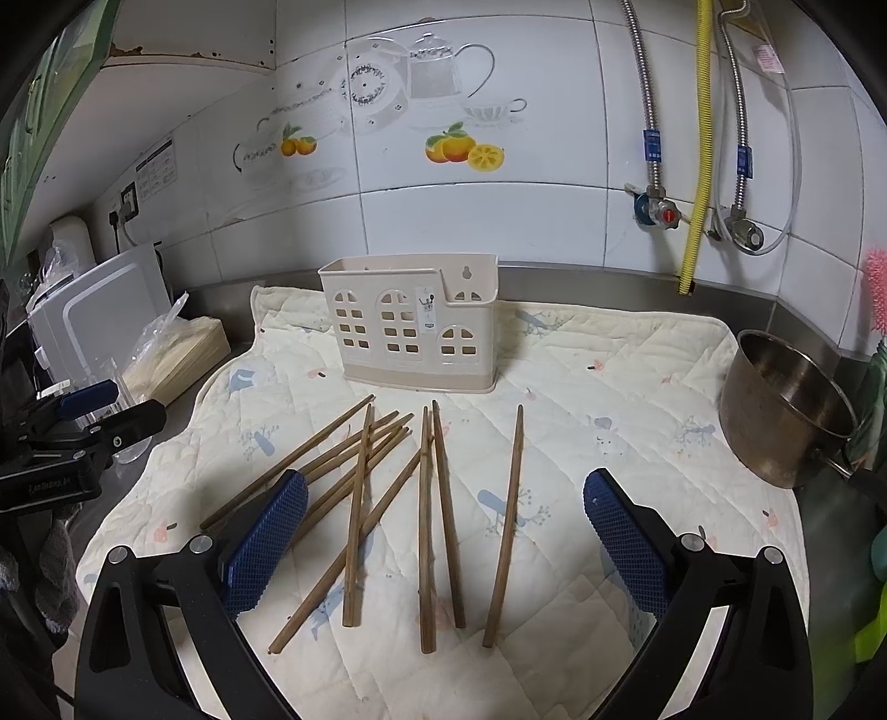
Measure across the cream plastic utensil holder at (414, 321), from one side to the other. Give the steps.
Physical size ≈ 15.4 cm
Edges: (408, 255), (408, 388)
Apparent size = 388 - 255 = 133 px
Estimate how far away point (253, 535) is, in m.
0.071
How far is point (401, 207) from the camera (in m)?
0.419
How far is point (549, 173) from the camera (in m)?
0.353
